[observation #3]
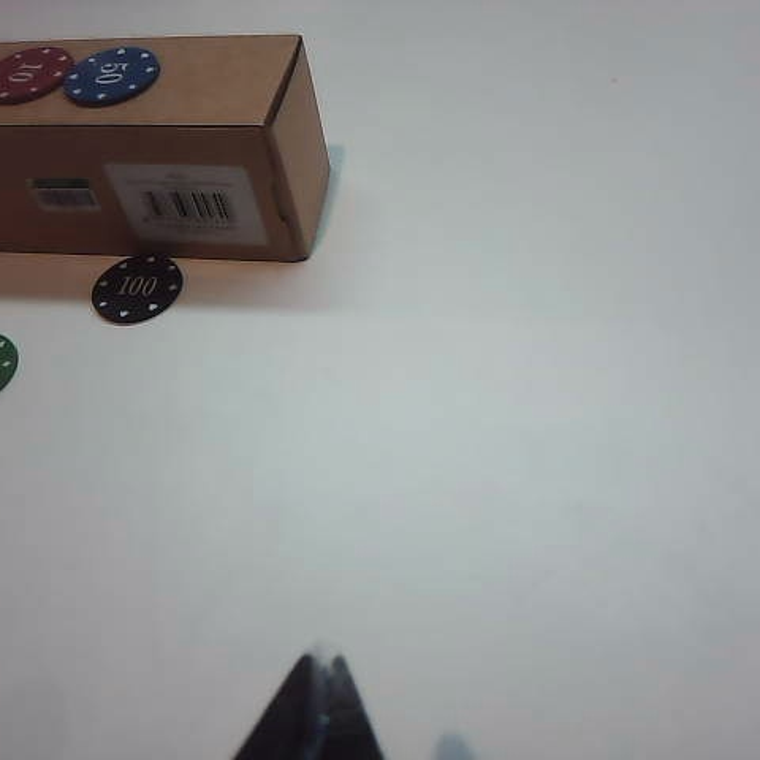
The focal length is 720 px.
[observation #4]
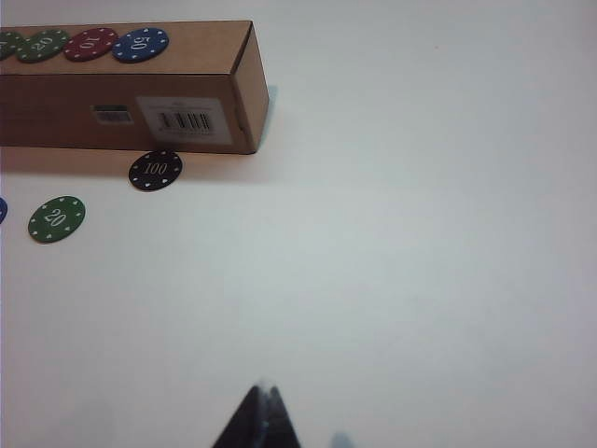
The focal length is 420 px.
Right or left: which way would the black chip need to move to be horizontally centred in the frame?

right

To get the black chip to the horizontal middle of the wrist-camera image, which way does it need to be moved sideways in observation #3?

right

